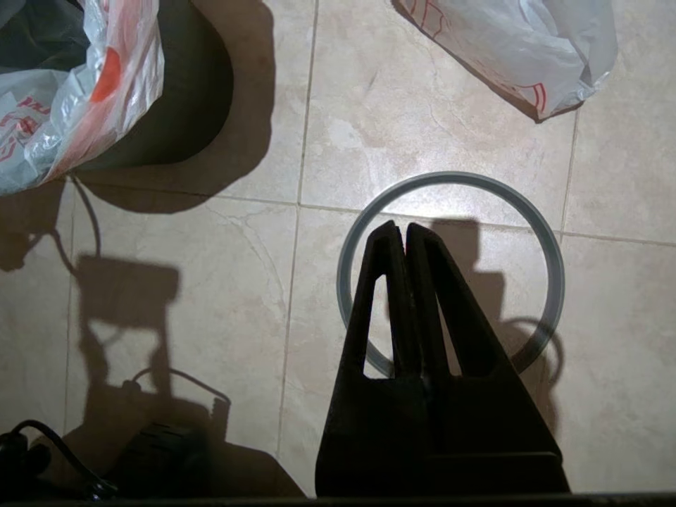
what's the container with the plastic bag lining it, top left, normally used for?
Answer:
It's normally used for holding trash.
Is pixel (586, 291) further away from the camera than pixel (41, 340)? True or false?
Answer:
False
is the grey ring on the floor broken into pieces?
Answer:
No, it's in one piece.
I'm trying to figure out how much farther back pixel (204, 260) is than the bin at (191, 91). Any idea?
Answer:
~11.5 cm
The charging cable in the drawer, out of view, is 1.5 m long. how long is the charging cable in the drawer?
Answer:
The charging cable in the drawer is 1.5 m long.
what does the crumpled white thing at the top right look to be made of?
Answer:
It looks like thin plastic.
